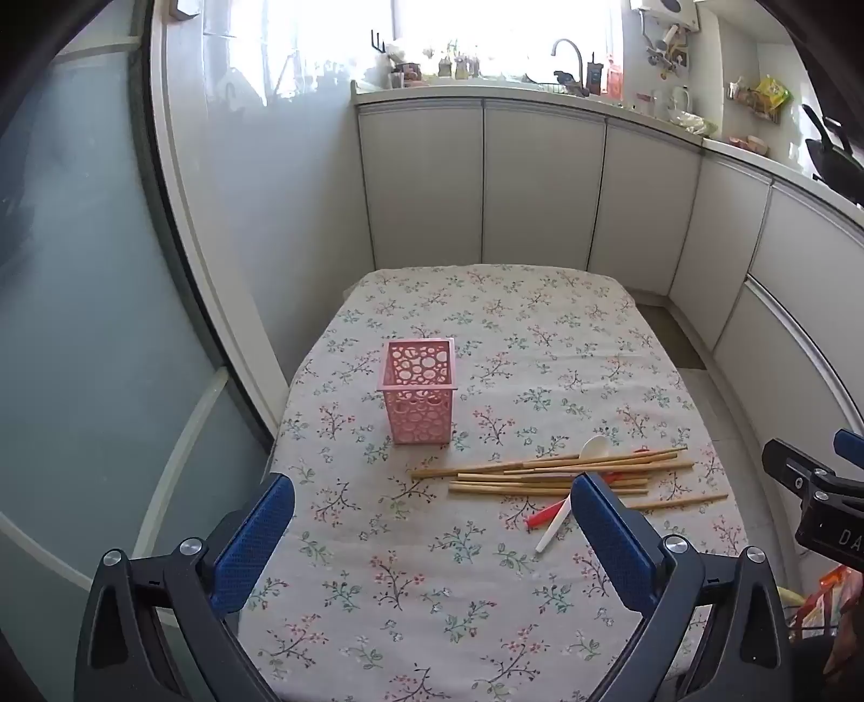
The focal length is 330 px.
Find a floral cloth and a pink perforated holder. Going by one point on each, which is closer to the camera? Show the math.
Floral cloth: pixel (397, 588), depth ≈ 27.1 cm
Pink perforated holder: pixel (418, 373), depth ≈ 40.3 cm
Comparison: 27.1 < 40.3
Answer: floral cloth
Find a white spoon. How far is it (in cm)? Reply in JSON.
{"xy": [598, 447], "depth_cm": 36.6}
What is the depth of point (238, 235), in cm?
44.8
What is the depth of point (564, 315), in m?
0.585
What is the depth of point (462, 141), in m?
0.859
